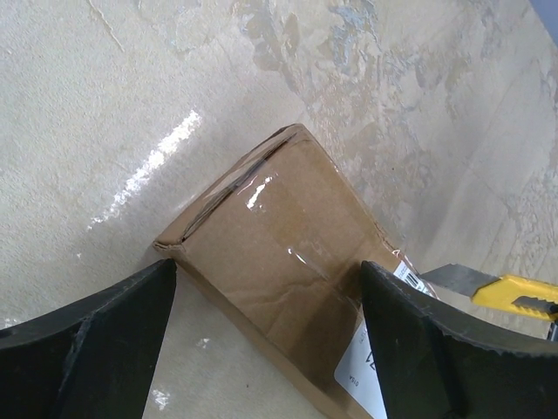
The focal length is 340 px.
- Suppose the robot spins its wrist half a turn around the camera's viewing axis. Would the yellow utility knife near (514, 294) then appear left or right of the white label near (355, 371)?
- left
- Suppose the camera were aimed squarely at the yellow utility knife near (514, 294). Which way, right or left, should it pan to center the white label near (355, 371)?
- left
